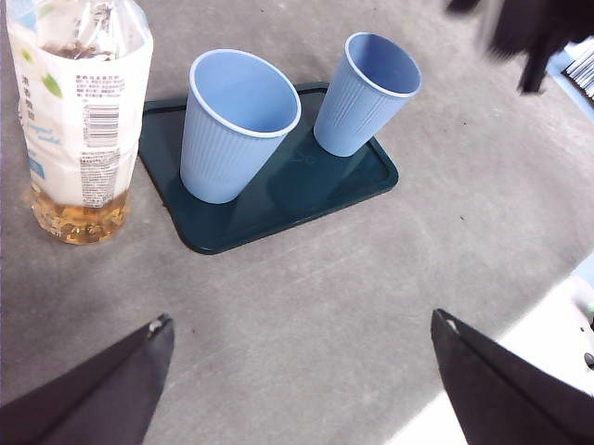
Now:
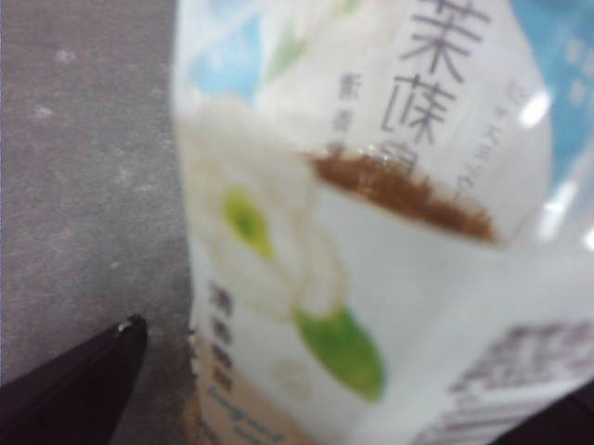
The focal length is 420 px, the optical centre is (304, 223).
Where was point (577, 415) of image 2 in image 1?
on the gripper
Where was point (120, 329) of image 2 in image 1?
on the gripper
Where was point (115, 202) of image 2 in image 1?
out of view
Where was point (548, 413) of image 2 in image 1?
on the gripper
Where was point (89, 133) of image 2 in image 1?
out of view
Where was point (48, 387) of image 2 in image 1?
on the gripper
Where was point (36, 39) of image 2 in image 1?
out of view
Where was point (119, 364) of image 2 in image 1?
on the gripper
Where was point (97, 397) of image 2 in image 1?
on the gripper
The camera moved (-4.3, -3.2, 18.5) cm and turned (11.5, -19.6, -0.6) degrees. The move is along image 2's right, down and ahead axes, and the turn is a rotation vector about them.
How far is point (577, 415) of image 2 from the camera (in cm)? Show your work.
Match in image 1: it moves with the camera, so can't triangulate
Depth ≈ 7.6 cm
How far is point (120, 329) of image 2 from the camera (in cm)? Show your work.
Match in image 1: it moves with the camera, so can't triangulate
Depth ≈ 11.1 cm
